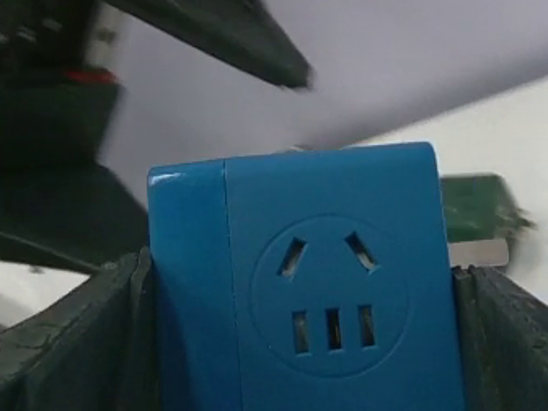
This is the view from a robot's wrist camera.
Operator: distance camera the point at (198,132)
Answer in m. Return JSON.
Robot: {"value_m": 0.77}
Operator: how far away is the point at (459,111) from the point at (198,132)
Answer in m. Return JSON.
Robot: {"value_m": 0.28}
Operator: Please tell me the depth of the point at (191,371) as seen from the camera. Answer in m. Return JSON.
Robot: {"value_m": 0.13}
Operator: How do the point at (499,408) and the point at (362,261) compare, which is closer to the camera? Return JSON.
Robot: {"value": "point at (499,408)"}
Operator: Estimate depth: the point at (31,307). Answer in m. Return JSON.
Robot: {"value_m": 0.47}
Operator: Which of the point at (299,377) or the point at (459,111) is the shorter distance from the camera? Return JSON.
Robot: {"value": "point at (299,377)"}
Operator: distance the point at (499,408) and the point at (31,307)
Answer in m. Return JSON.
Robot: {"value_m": 0.41}
